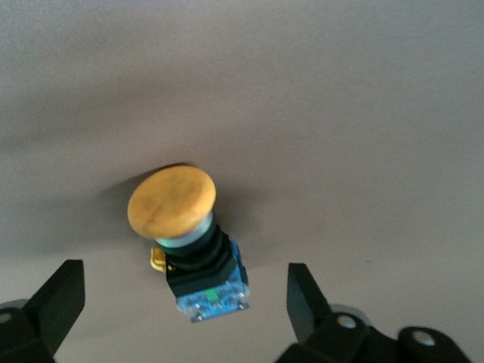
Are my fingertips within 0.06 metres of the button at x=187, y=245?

Yes.

